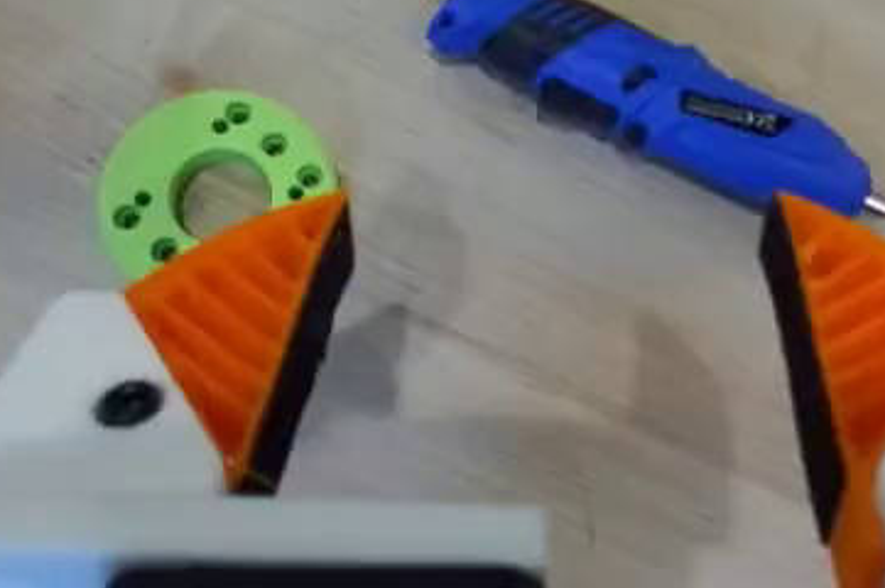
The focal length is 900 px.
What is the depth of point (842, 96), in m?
0.445
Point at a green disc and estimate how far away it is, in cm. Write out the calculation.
Position in the image: (209, 128)
Endpoints: (98, 214), (303, 122)
Size in the image = √((303 − 98)² + (214 − 122)²) = 225 px
Actual size ≈ 8.4 cm
Depth = focal length × actual size / size in the image = 900 × 8.4 / 225 = 33.6 cm
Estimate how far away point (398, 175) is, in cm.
38.7
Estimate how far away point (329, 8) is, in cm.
39.9
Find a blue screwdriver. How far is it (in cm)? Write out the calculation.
Position in the image: (623, 84)
Endpoints: (648, 159), (695, 53)
Size in the image = √((695 − 648)² + (159 − 53)²) = 116 px
Actual size ≈ 4.9 cm
Depth = focal length × actual size / size in the image = 900 × 4.9 / 116 = 38.0 cm
